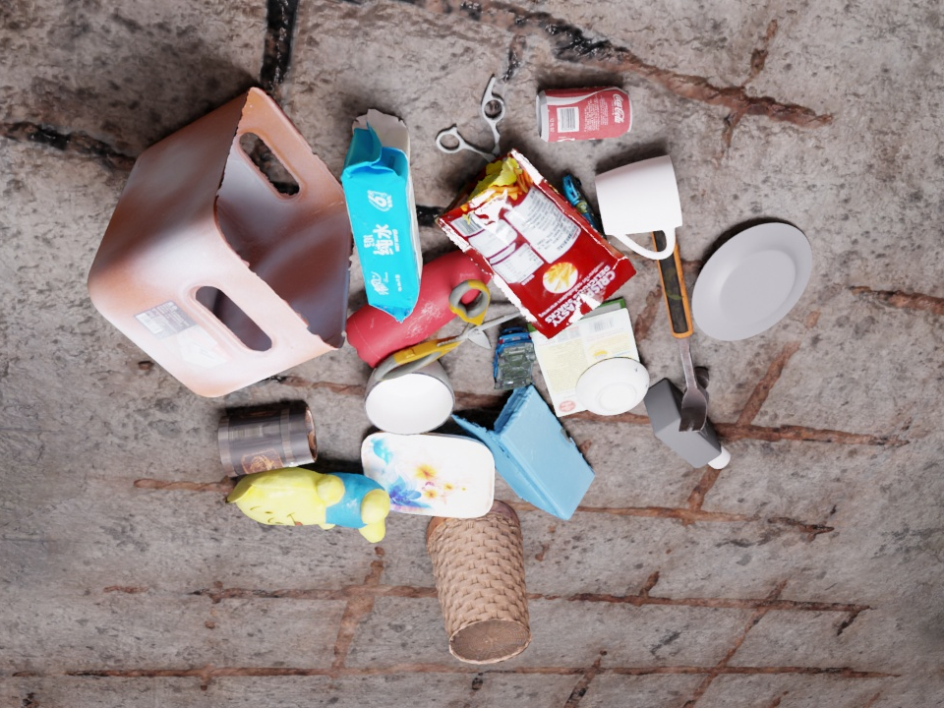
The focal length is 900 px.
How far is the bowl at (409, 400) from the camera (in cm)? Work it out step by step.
Opposite edges: (364, 398), (454, 397)
True size ≈ 11.7 cm
Size in the image = √((454 − 364)² + (398 − 397)²) = 90 px
Distance = focal length × true size ÷ size in the image = 900 × 11.7 ÷ 90 = 117.0 cm
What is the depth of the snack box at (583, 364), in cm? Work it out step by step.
Opposite edges: (589, 313), (622, 413)
True size ≈ 14.3 cm
Size in the image = √((622 − 589)² + (413 − 313)²) = 105 px
Distance = focal length × true size ÷ size in the image = 900 × 14.3 ÷ 105 = 122.6 cm
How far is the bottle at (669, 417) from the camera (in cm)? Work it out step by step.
Opposite edges: (649, 388), (724, 466)
True size ≈ 15.9 cm
Size in the image = √((724 − 649)² + (466 − 388)²) = 108 px
Distance = focal length × true size ÷ size in the image = 900 × 15.9 ÷ 108 = 132.5 cm
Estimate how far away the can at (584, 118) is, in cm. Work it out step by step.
Opposite edges: (537, 116), (631, 112)
True size ≈ 10.0 cm
Size in the image = √((631 − 537)² + (116 − 112)²) = 94 px
Distance = focal length × true size ÷ size in the image = 900 × 10.0 ÷ 94 = 95.7 cm
